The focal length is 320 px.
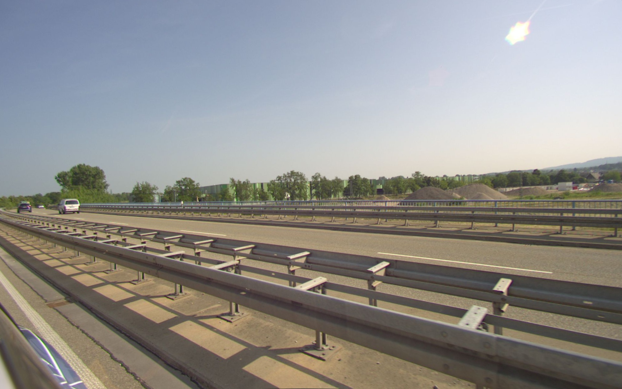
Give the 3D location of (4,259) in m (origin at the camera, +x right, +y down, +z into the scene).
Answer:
(-8.14, 1.73, 8.71)

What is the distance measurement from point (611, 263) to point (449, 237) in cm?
489

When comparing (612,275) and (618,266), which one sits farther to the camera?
(618,266)

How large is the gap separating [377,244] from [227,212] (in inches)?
549

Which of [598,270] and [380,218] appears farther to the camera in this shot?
[380,218]

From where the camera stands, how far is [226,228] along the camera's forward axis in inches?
696

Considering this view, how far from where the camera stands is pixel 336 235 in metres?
13.2

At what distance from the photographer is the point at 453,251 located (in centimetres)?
919

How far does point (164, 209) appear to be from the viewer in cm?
2938

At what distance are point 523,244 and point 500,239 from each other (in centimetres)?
102

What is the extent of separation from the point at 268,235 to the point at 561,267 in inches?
389

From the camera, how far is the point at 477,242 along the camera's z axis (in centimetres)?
1056

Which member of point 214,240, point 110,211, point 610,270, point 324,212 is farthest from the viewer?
point 110,211

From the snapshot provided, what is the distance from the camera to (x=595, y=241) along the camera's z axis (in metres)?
9.30

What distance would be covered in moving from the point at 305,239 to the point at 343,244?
81.4 inches

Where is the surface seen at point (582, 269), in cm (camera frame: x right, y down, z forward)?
(585, 156, 684)

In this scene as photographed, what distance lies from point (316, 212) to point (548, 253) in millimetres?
10335

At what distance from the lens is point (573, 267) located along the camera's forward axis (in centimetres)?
690

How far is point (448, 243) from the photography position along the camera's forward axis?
10625 mm

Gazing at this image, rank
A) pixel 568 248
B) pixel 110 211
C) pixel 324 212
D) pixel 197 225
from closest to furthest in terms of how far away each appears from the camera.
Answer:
pixel 568 248
pixel 324 212
pixel 197 225
pixel 110 211

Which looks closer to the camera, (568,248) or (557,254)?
(557,254)

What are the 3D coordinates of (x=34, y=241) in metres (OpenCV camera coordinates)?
(-9.73, 1.68, 11.56)

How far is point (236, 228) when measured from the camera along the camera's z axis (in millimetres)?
17236
